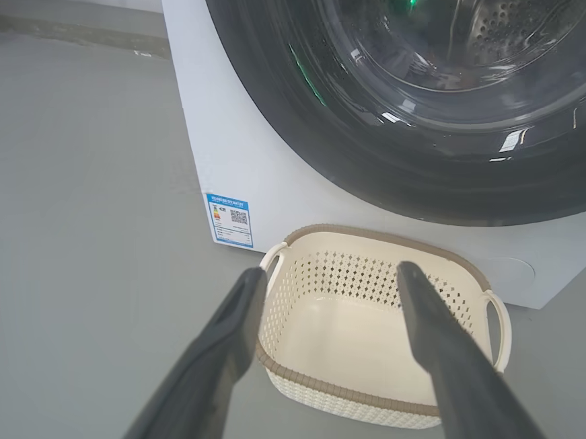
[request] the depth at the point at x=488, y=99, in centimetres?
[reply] Roughly 30.8cm.
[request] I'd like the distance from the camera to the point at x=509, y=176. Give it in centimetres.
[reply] Roughly 30.5cm.
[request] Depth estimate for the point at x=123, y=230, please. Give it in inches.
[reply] Roughly 24.5in.
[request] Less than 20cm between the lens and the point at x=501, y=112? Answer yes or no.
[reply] No.
